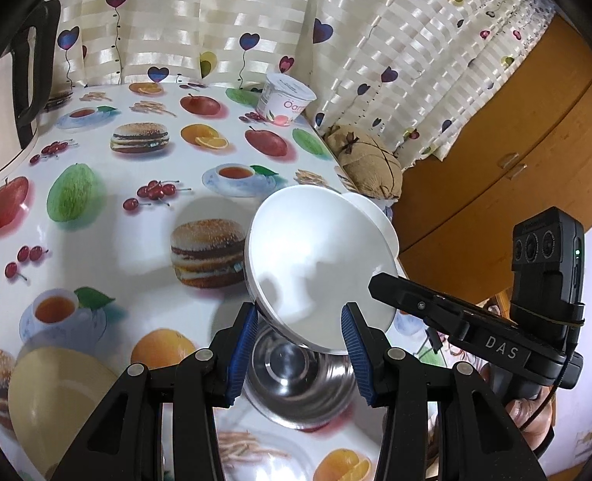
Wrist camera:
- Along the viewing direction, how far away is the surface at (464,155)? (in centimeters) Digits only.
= 77.2
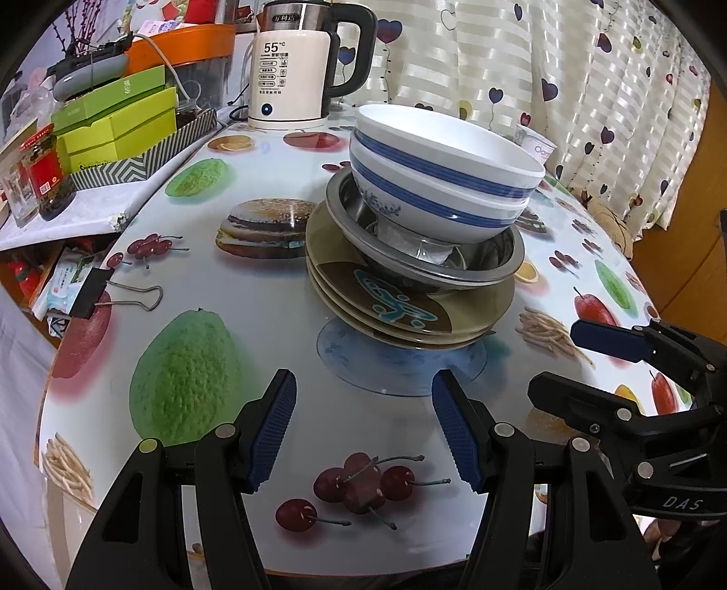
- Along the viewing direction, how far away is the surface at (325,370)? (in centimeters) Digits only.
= 15.3
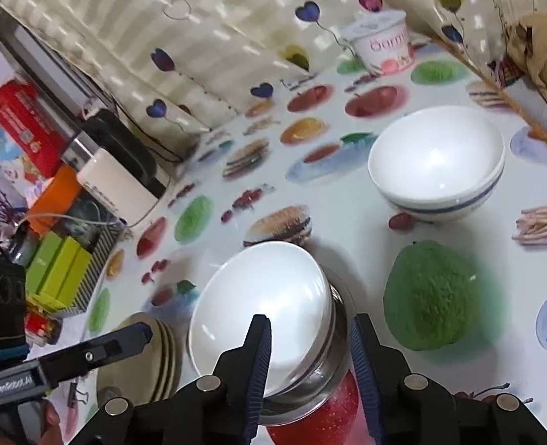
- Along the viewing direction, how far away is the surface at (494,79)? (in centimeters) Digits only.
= 46.9
